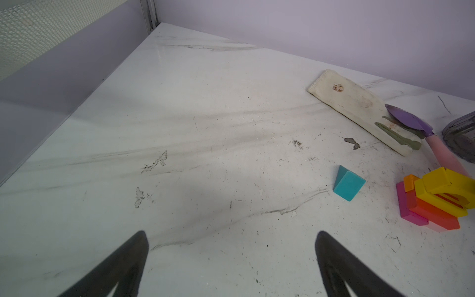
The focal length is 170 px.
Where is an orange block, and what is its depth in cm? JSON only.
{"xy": [409, 178], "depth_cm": 28.1}
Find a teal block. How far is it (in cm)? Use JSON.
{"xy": [348, 183], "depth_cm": 26.9}
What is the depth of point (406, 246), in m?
0.25
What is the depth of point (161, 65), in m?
0.40
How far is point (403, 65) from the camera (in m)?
0.48
